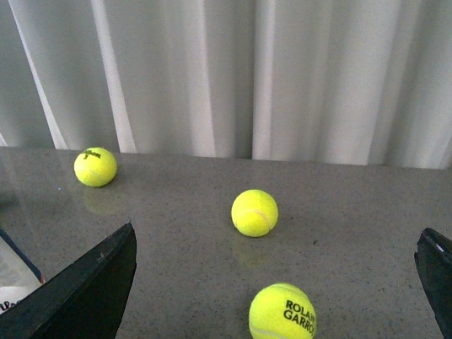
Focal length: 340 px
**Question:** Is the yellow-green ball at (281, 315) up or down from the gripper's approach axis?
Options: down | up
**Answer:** down

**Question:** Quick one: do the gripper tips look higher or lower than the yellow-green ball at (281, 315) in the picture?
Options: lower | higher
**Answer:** higher

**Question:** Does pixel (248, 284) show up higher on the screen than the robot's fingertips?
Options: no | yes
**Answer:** no

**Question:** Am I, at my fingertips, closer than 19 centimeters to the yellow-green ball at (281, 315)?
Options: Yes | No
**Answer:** No

